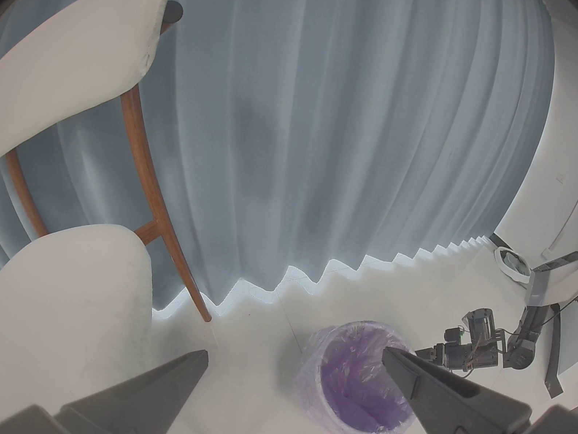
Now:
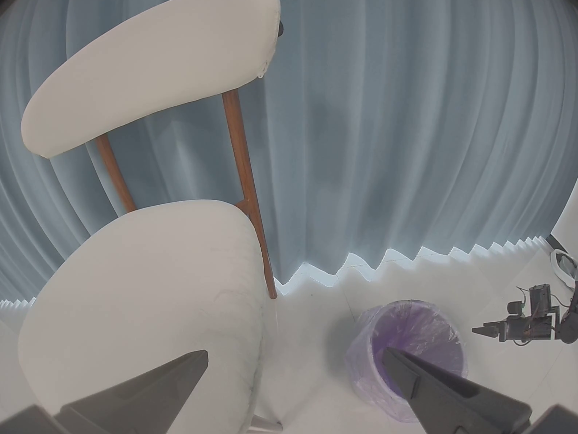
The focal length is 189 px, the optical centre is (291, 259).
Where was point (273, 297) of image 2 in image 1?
[207, 320]
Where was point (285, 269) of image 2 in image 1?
[217, 288]
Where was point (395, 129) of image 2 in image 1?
[333, 135]
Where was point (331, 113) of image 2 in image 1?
[257, 116]
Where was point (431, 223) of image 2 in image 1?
[373, 232]
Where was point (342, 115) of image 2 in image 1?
[269, 118]
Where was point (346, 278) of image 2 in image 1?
[286, 293]
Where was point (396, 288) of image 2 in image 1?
[340, 299]
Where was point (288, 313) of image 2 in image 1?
[225, 337]
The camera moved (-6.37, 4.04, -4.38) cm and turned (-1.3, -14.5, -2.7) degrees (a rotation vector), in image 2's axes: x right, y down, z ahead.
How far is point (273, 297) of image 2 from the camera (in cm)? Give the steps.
Match in image 1: (207, 320)
Lens distortion: too large to triangulate
Depth ≈ 68.7 cm
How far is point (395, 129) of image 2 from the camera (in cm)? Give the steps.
Match in image 1: (333, 135)
Lens distortion: too large to triangulate
Depth ≈ 41.7 cm
